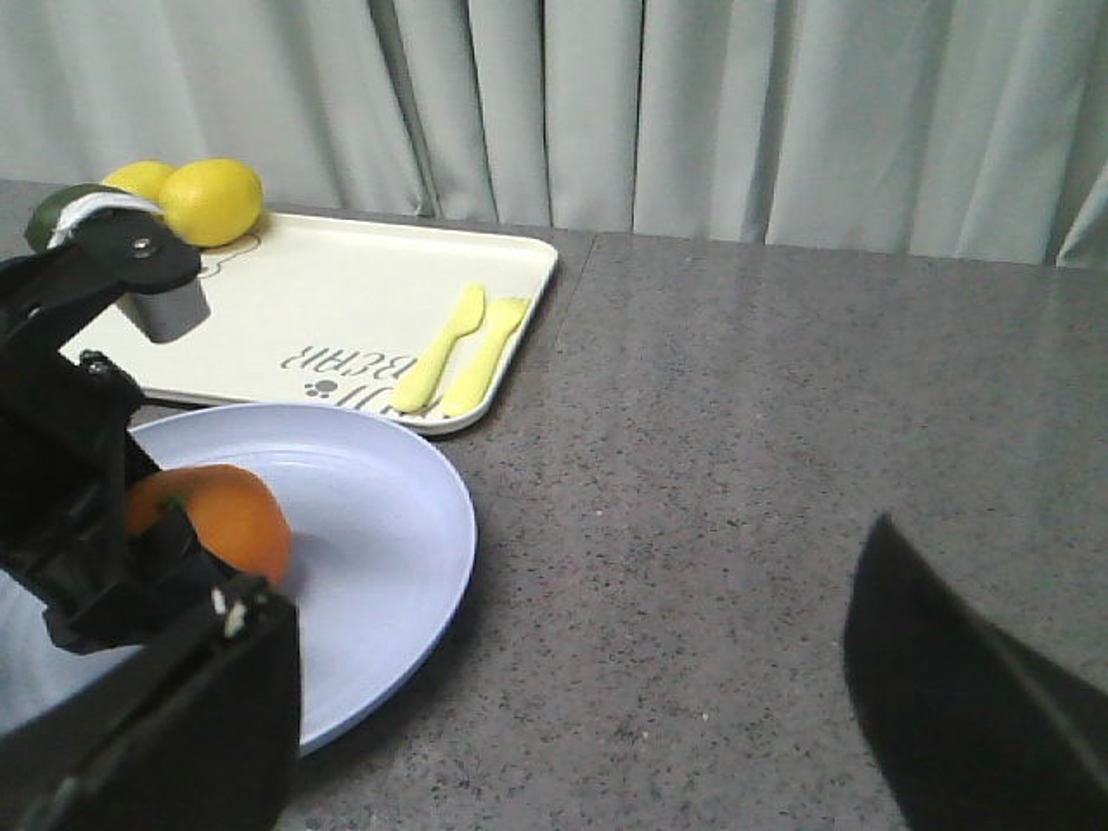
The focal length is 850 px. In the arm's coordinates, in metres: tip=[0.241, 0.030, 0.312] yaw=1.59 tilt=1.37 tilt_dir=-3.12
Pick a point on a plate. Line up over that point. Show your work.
Plate: pixel (383, 502)
Spot straight below the gripper: below the image
Error right in the image ~ -0.093 m
Error up in the image ~ 0.254 m
Image right, in the arm's axes = (cos(yaw), sin(yaw)) = (cos(1.59), sin(1.59)) = (-0.019, 1.000)
Image up, in the arm's axes = (-sin(yaw), cos(yaw)) = (-1.000, -0.019)
Move = error right * image right + error up * image up = -0.093 * (-0.019, 1.000) + 0.254 * (-1.000, -0.019) = (-0.252, -0.098) m
Goal = tip + move = (0.241, 0.030) + (-0.252, -0.098) = (-0.011, -0.068) m
Distance to move = sqrt((-0.252)**2 + (-0.098)**2) = 0.270 m
Lined up before the move (within 0.02 m)? 0.270 >= 0.02, so no
